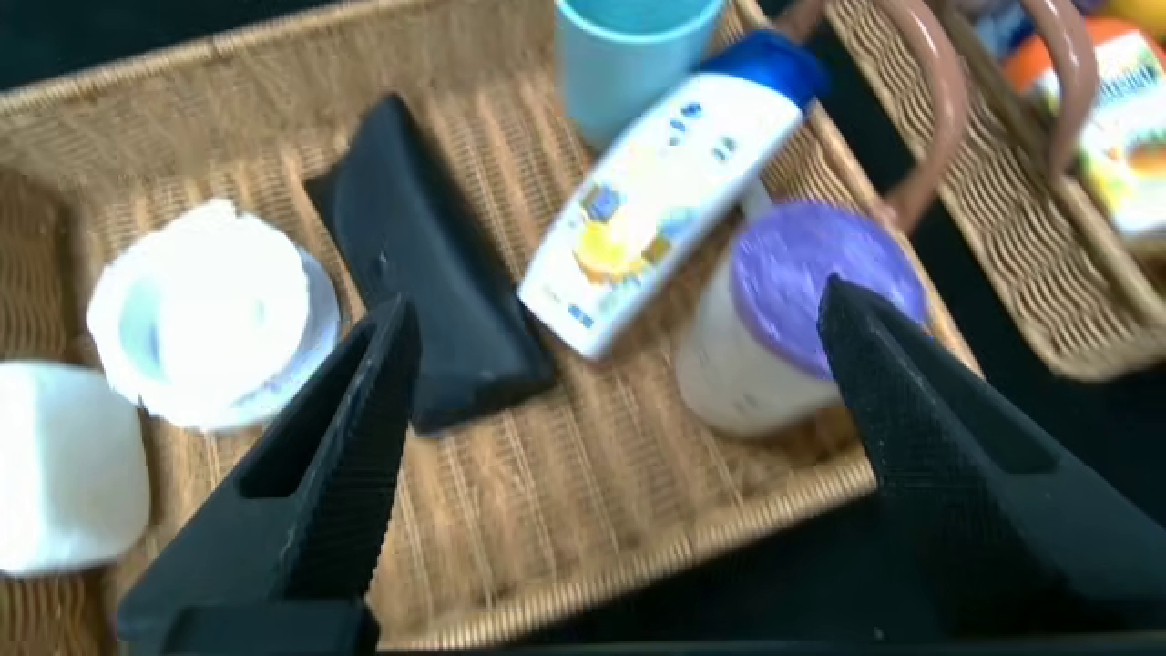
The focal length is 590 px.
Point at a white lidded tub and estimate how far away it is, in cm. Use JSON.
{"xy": [210, 319], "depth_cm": 28.5}
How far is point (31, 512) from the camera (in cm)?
22.2
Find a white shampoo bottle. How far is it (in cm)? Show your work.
Location: (665, 192)
Edge pixels: (542, 320), (792, 42)
Apparent span = sqrt((792 - 542)^2 + (320 - 42)^2) = 374 px
Physical span: about 15.9 cm
Depth = focal length * physical span / apparent span = 590 * 15.9 / 374 = 25.1 cm
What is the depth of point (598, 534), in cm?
27.6
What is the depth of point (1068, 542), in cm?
6.6
